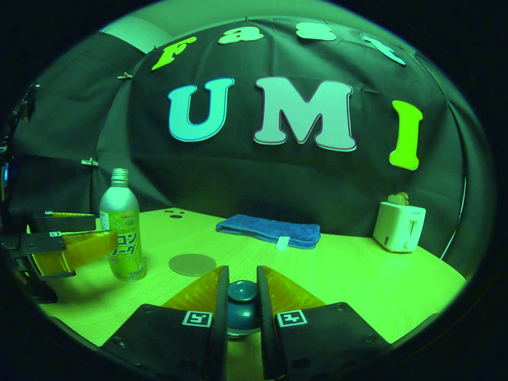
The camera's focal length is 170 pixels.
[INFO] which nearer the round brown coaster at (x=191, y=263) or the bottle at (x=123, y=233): bottle
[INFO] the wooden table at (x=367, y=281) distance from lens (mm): 253
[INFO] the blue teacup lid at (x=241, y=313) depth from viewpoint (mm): 82
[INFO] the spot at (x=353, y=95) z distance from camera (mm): 472
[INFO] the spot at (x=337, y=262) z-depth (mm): 365
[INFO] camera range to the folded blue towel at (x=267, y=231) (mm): 572
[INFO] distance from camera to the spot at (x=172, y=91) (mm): 648
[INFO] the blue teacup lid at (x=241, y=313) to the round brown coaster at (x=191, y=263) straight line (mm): 265
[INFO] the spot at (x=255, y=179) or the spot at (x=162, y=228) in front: spot at (x=162, y=228)
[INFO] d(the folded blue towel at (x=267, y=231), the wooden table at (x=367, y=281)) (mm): 382
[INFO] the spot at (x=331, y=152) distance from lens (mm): 562
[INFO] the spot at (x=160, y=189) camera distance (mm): 815
